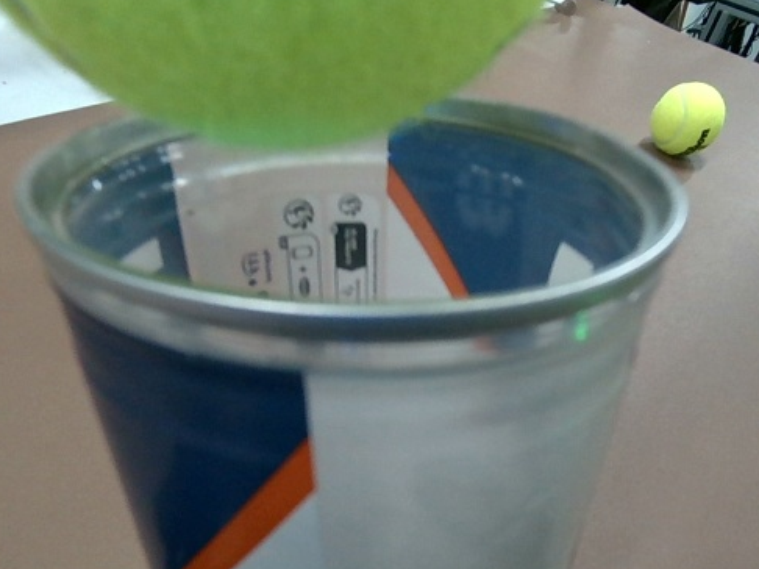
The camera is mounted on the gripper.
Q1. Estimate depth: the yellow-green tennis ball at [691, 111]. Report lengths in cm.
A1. 57.4 cm.

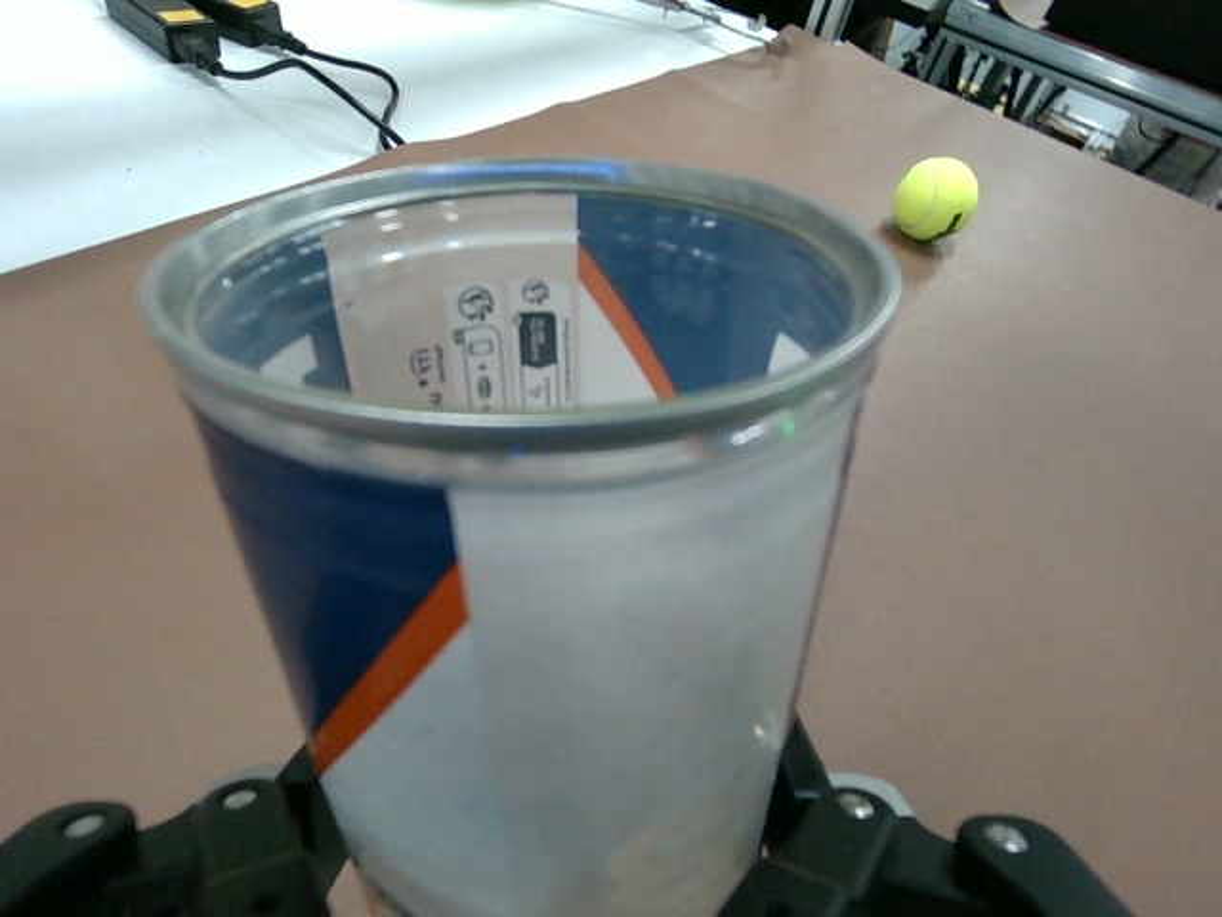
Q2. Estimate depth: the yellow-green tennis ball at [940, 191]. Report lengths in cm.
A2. 61.2 cm.

